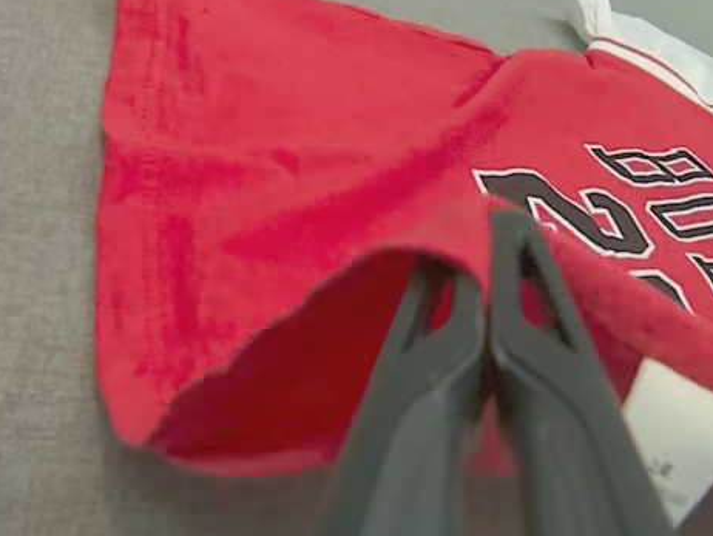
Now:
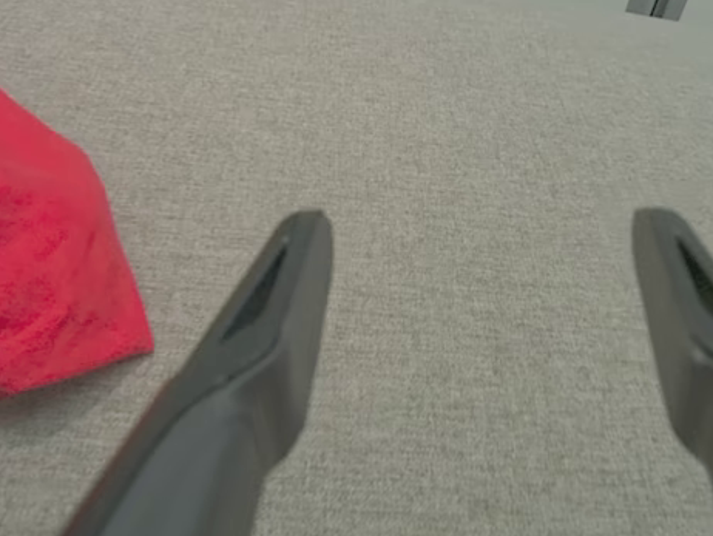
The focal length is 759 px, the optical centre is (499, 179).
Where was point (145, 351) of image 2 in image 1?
out of view
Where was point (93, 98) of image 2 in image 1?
out of view
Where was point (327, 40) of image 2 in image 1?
out of view
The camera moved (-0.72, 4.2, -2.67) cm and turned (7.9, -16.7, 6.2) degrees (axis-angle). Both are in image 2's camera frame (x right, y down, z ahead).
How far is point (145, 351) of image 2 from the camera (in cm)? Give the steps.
Same point in image 1: out of view, so can't triangulate
Estimated depth: about 19.4 cm
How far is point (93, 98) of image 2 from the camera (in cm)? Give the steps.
Same point in image 1: out of view, so can't triangulate
Estimated depth: about 27.4 cm
